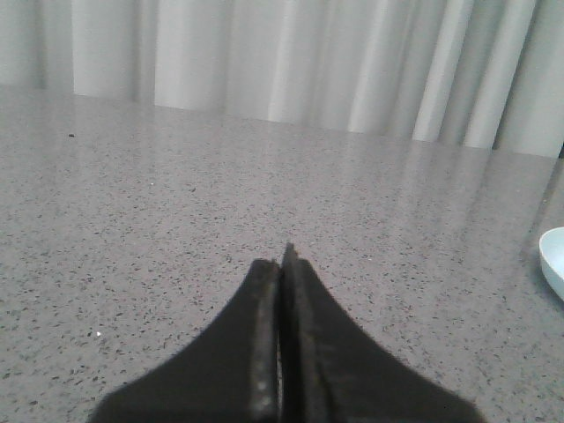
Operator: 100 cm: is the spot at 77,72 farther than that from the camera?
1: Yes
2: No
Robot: 2
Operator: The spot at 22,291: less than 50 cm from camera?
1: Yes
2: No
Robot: 1
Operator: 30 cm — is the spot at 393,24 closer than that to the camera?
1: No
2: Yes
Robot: 1
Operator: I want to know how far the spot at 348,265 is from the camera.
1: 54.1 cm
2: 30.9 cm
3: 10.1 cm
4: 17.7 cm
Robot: 2
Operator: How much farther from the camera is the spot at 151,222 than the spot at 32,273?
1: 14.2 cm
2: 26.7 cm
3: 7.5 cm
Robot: 3
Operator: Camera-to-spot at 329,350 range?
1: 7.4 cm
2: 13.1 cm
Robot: 1
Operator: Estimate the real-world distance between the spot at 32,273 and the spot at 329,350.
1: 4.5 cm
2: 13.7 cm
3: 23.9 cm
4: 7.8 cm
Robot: 3
